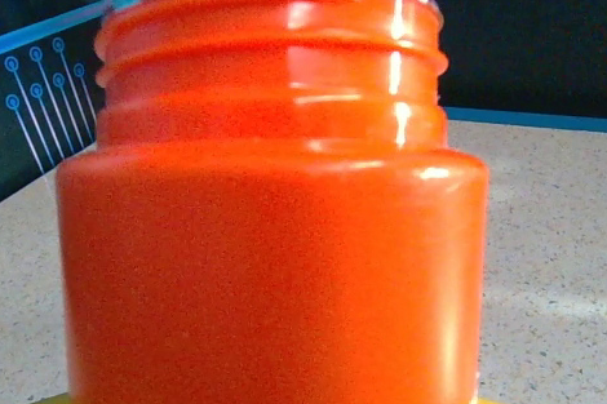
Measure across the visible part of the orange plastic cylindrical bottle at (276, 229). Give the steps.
True size ~ 4.5 cm
Endpoints: (60, 229), (484, 229)
Size in the image = 484 - 60 = 424 px
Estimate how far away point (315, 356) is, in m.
0.045
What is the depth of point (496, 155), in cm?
52.0
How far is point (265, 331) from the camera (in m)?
0.045
